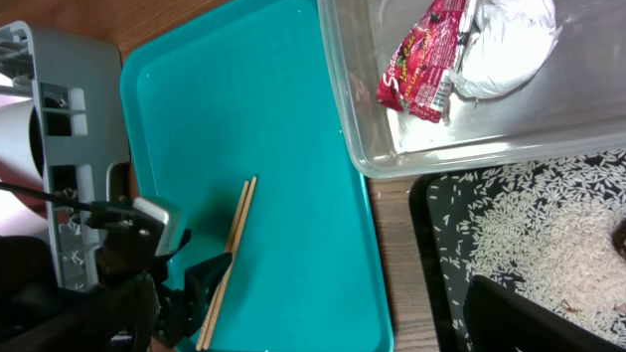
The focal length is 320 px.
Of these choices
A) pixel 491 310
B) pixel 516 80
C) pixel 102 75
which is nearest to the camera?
pixel 491 310

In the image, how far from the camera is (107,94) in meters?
0.42

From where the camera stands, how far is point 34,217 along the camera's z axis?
0.36 meters

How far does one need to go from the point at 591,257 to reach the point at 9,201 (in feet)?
1.79

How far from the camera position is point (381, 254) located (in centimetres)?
31.7

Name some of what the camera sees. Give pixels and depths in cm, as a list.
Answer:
- red wrapper [422, 56]: 26.3 cm

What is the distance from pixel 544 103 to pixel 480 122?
0.153ft

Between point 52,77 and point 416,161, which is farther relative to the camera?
point 52,77

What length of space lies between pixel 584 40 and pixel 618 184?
0.11 meters

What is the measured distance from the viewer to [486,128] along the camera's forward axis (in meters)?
0.27

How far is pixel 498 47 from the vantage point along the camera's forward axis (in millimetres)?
228

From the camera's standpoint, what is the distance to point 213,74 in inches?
15.03

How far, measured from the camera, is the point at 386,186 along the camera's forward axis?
0.31 meters

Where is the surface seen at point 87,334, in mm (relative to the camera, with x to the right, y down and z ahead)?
(-47, 33, 67)

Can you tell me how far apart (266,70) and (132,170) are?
25.1cm

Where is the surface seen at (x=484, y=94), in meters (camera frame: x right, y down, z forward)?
(0.133, -0.063, 0.249)

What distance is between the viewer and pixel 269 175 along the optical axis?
0.36m
